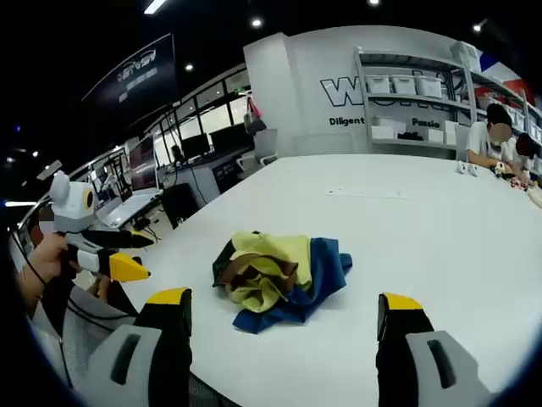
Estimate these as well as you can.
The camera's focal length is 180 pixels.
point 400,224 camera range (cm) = 36
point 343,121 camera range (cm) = 233
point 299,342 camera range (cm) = 19
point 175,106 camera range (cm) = 48
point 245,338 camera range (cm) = 21
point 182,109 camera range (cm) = 371
